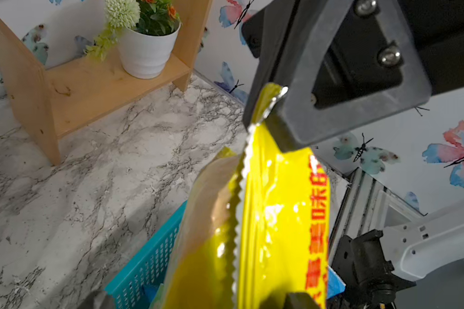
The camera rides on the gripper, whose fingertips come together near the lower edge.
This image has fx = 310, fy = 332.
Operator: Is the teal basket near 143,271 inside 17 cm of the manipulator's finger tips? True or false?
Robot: false
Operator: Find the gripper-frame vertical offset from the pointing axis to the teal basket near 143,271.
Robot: down: 27.2 cm
